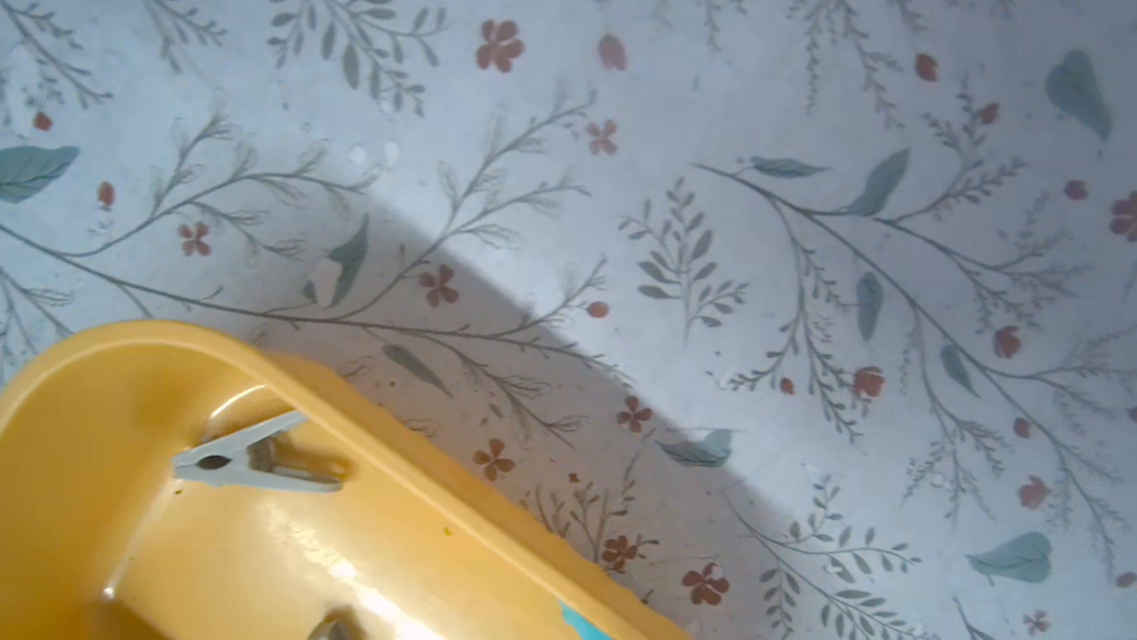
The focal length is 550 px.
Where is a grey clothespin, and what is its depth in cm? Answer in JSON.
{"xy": [235, 460], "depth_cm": 19.1}
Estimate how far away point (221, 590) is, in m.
0.207
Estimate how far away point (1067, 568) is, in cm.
22.1
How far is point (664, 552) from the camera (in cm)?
21.4
